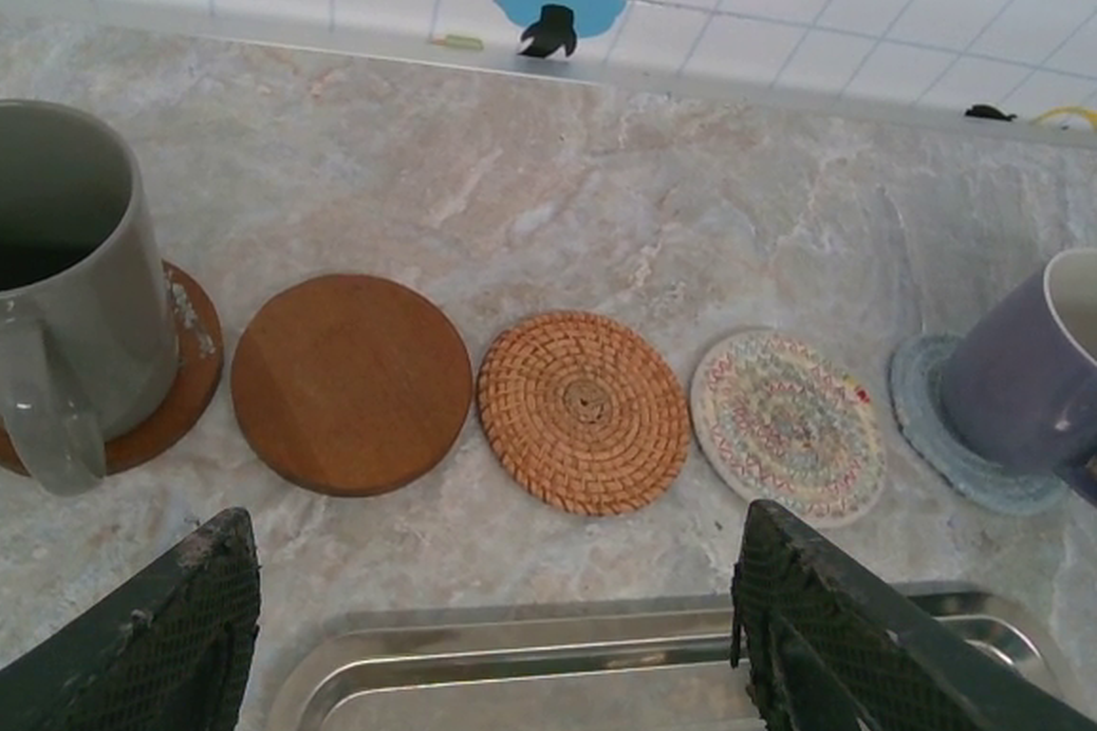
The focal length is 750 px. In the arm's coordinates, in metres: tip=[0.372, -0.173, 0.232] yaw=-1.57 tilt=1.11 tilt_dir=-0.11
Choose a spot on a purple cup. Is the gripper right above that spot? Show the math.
Purple cup: at (1025, 373)
Where the gripper would land: (359, 720)
Gap right in the picture ≈ 0.284 m
Gap up in the picture ≈ 0.137 m
Picture right, in the arm's axes = (cos(yaw), sin(yaw)) = (cos(-1.57), sin(-1.57)) = (0.001, -1.000)
Picture up, in the arm's axes = (-sin(yaw), cos(yaw)) = (1.000, 0.001)
Move = gap right * picture right + gap up * picture up = 0.284 * (0.001, -1.000) + 0.137 * (1.000, 0.001) = (0.137, -0.284) m
Goal = tip + move = (0.372, -0.173) + (0.137, -0.284) = (0.509, -0.457) m
Length of the move = sqrt(0.137^2 + (-0.284)^2) = 0.315 m
Lined up (within 0.02 m)? 0.315 >= 0.02, so no
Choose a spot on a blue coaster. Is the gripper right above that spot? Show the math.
Blue coaster: at (946, 441)
Where the gripper would land: (359, 720)
Gap right in the picture ≈ 0.295 m
Gap up in the picture ≈ 0.134 m
Picture right, in the arm's axes = (cos(yaw), sin(yaw)) = (cos(-1.57), sin(-1.57)) = (0.001, -1.000)
Picture up, in the arm's axes = (-sin(yaw), cos(yaw)) = (1.000, 0.001)
Move = gap right * picture right + gap up * picture up = 0.295 * (0.001, -1.000) + 0.134 * (1.000, 0.001) = (0.134, -0.295) m
Goal = tip + move = (0.372, -0.173) + (0.134, -0.295) = (0.506, -0.468) m
Length of the move = sqrt(0.134^2 + (-0.295)^2) = 0.324 m
Lined up (within 0.02 m)? 0.324 >= 0.02, so no
